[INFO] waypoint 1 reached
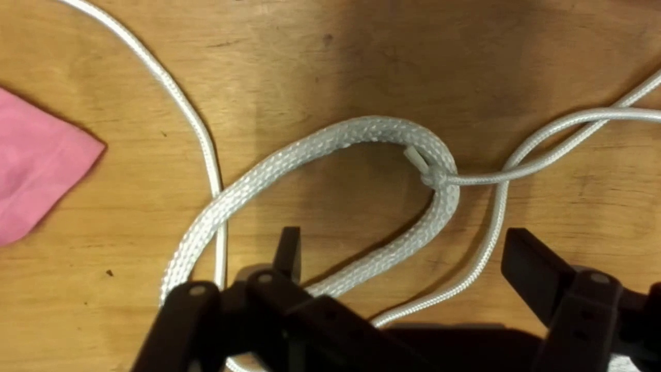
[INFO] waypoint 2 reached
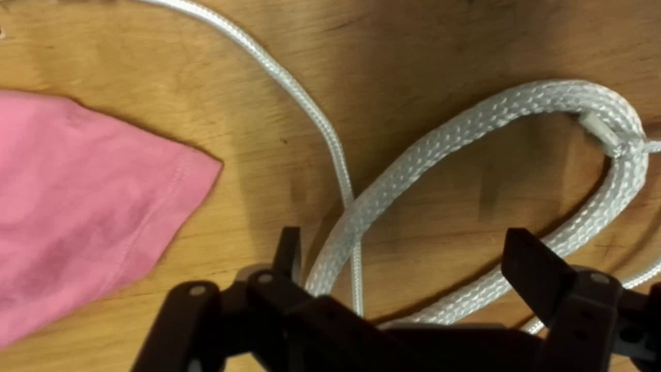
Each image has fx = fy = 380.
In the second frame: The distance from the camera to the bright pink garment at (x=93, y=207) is 6.6 inches.
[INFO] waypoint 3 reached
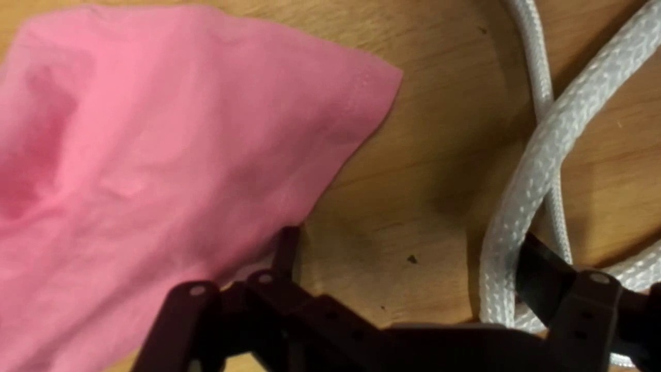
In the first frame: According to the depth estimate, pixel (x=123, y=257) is 9.0 inches from the camera.
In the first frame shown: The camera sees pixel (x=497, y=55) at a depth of 7.9 inches.
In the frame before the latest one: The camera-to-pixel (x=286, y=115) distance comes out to 6.9 inches.
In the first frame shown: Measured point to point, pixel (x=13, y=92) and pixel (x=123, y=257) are 4.1 inches apart.
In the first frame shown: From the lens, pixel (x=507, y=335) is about 3.6 inches away.
